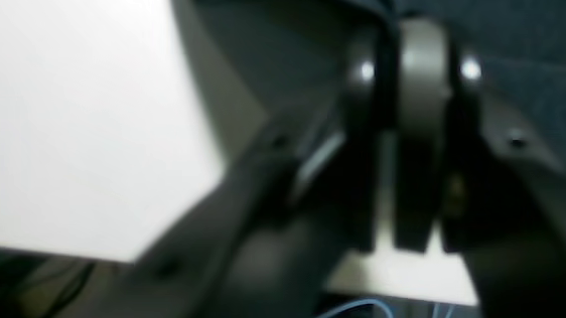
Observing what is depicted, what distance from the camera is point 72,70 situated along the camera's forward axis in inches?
6.07

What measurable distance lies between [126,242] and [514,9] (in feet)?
0.45

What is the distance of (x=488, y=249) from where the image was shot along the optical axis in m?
0.09

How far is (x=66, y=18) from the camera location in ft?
0.51

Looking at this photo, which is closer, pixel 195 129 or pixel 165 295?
pixel 165 295

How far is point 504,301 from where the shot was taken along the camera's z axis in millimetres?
80

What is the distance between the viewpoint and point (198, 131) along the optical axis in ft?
0.51

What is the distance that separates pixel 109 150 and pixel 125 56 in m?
0.03

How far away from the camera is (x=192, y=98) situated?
0.16m

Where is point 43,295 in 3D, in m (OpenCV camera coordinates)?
(-0.284, 0.163, 0.772)

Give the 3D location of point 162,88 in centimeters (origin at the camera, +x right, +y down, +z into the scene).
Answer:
(-3.1, -2.0, 15.6)

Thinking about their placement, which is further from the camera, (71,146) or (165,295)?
(71,146)

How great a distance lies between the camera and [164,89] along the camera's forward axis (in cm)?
15.6

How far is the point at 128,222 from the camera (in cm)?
14.9

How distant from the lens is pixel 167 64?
157 mm

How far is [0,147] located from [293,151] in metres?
0.09

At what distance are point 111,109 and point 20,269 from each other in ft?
2.27

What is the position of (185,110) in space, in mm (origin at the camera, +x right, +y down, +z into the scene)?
(-25, -14, 156)

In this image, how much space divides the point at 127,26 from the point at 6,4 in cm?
2.9

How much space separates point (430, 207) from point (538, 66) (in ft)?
0.30
